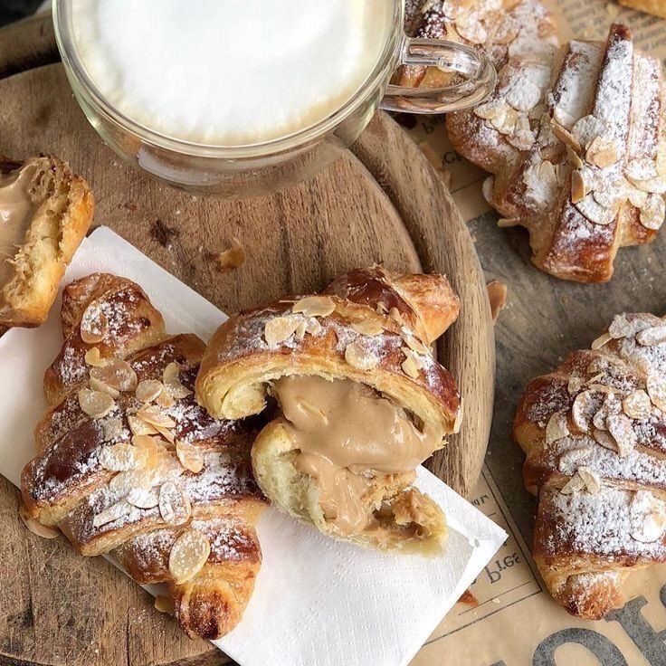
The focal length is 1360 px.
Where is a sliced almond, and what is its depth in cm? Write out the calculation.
Location: (188, 556)
Edge pixels: (176, 583), (200, 532)
Size in pixels = sqrt((200 - 176)^2 + (583 - 532)^2) = 56 px
Real size ≈ 1.8 cm
Distance = focal length * real size / size in pixels = 1360 * 1.8 / 56 = 43.7 cm
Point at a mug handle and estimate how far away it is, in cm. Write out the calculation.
Location: (448, 62)
Edge pixels: (386, 90), (494, 67)
Size in pixels = sqrt((494 - 386)^2 + (90 - 67)^2) = 110 px
Real size ≈ 3.7 cm
Distance = focal length * real size / size in pixels = 1360 * 3.7 / 110 = 45.7 cm
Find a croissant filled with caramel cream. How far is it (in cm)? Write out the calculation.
Location: (343, 403)
Edge pixels: (316, 297), (384, 549)
Size in pixels = sqrt((384 - 316)^2 + (549 - 297)^2) = 261 px
Real size ≈ 8.1 cm
Distance = focal length * real size / size in pixels = 1360 * 8.1 / 261 = 42.2 cm
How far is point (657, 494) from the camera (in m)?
0.460
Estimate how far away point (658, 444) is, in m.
0.458
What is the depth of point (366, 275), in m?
0.448
